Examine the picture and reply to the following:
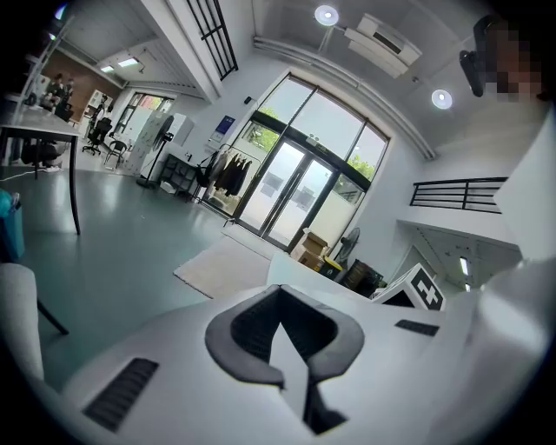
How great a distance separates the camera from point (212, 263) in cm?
132.7

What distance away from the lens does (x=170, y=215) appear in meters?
1.652

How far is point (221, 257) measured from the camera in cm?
154.1

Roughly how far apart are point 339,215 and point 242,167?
8.325 ft

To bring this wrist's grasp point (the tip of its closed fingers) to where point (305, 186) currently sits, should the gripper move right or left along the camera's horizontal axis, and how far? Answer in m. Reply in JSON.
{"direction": "right", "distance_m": 0.632}

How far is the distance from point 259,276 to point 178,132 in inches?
133.88

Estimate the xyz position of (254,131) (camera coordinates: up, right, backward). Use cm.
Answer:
(221.0, -57.9, -283.7)

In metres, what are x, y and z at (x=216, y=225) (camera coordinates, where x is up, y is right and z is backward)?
(-0.074, -1.173, -2.363)

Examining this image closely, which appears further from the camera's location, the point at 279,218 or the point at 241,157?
the point at 279,218

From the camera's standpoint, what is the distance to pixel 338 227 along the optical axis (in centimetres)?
321.1

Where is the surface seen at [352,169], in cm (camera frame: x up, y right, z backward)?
(131.5, 186.7, -296.3)

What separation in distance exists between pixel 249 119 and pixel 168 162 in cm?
217.8

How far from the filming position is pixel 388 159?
8.867 ft

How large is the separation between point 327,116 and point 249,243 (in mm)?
3711

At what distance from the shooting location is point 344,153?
294.2 cm

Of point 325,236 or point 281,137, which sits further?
point 325,236

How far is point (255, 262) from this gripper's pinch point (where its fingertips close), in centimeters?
193.6

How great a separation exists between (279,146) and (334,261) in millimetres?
2996

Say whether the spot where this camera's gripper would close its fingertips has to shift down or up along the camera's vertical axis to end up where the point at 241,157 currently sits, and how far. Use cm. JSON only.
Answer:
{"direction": "up", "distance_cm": 140.5}

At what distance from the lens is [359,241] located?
115.41 inches

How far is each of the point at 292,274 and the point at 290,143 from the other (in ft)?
10.551

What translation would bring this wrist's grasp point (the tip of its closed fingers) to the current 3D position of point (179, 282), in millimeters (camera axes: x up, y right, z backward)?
(-428, -796, -738)

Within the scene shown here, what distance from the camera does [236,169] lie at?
241.9 centimetres

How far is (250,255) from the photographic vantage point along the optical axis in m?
2.065
